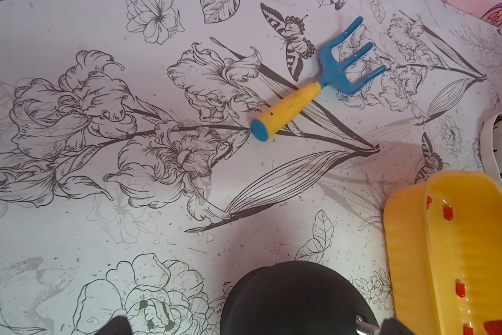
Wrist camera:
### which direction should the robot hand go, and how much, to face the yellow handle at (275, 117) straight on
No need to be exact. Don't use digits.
right two centimetres, up three centimetres

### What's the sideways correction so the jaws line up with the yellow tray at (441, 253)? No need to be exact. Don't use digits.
right twenty-six centimetres

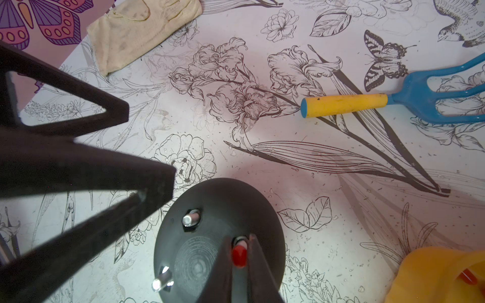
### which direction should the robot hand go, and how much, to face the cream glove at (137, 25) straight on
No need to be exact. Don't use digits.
left twenty centimetres, up fourteen centimetres

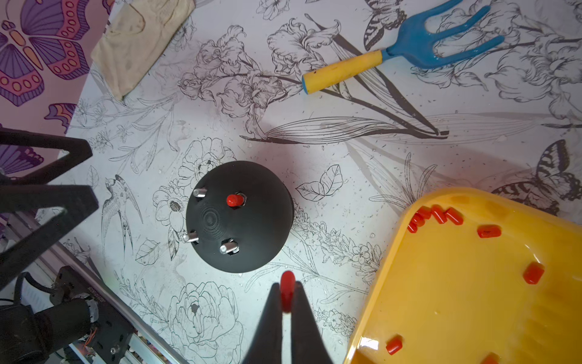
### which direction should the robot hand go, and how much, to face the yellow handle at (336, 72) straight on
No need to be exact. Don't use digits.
right six centimetres, up eight centimetres

